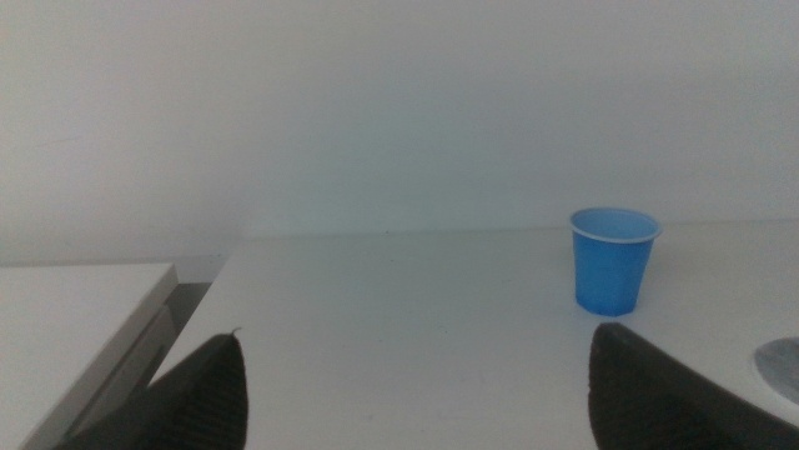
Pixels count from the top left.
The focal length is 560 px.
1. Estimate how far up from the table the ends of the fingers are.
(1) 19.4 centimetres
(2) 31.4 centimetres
(1)
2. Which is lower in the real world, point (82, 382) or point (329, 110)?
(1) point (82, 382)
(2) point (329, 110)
(1)
